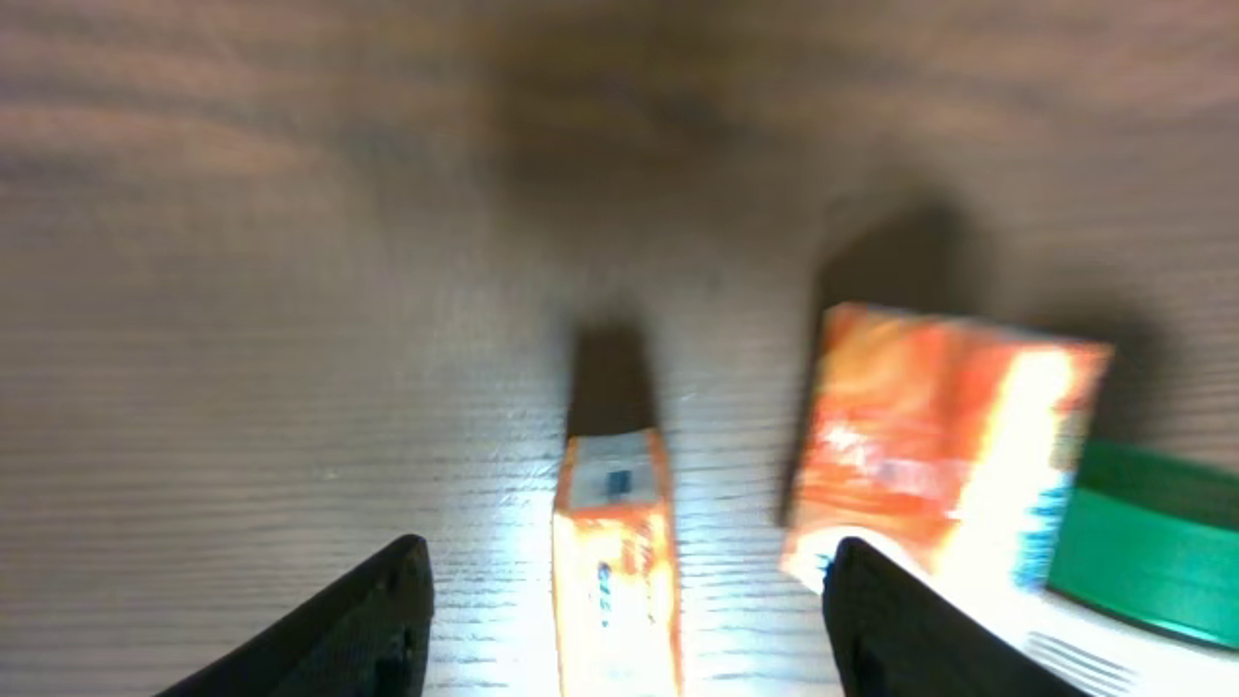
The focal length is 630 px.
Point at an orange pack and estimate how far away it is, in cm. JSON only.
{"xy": [616, 574], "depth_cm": 12.3}
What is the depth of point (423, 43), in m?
0.15
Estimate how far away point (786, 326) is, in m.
0.17
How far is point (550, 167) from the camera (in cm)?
16.0
